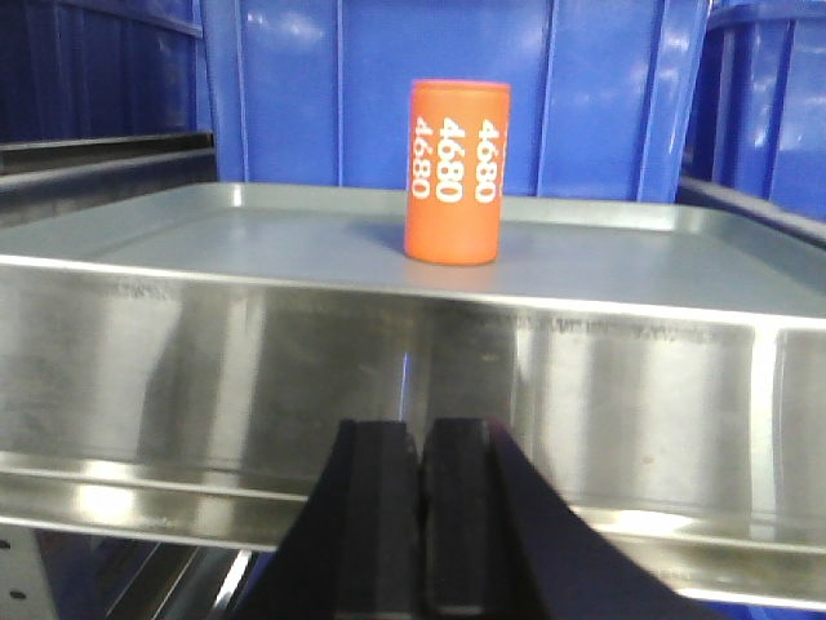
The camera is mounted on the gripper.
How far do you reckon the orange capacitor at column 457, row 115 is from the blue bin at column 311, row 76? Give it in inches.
7.6
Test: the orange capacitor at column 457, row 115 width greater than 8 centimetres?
No
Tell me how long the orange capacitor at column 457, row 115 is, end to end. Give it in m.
0.079
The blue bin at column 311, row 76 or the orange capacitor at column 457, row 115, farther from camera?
blue bin
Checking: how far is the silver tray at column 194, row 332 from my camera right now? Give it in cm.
19.1
